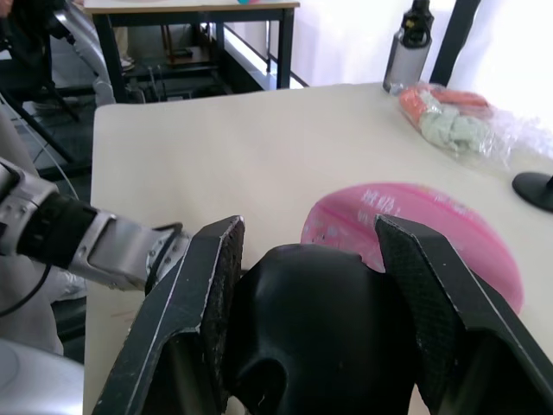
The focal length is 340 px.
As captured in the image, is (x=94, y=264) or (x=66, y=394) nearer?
(x=94, y=264)

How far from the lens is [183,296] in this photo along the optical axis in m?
0.061

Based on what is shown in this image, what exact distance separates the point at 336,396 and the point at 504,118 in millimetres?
696

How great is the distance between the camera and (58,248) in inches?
10.85

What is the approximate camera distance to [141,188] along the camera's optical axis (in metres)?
0.515

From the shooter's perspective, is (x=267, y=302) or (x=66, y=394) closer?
(x=267, y=302)

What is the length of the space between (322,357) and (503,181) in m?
0.648

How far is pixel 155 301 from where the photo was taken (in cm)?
6.2

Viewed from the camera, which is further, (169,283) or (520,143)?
(520,143)

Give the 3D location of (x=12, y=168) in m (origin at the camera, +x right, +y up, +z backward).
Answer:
(-0.218, 0.030, -0.274)

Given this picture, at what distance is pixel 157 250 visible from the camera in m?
0.289

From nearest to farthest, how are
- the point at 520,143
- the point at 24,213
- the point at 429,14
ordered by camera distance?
the point at 24,213 → the point at 520,143 → the point at 429,14

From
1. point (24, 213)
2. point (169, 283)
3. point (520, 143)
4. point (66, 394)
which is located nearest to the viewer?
point (169, 283)

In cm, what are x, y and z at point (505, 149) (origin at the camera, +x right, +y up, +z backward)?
(39.2, 9.4, -56.7)

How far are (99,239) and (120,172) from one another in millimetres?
285

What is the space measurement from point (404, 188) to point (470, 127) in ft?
1.396

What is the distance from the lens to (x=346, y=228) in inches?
12.60

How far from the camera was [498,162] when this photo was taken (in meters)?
0.564

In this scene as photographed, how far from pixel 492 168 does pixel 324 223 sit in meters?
0.435

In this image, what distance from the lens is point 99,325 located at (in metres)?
0.342

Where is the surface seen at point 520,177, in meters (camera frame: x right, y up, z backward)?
(0.416, 0.045, -0.565)

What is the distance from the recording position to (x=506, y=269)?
258 mm

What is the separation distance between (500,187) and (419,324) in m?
0.610
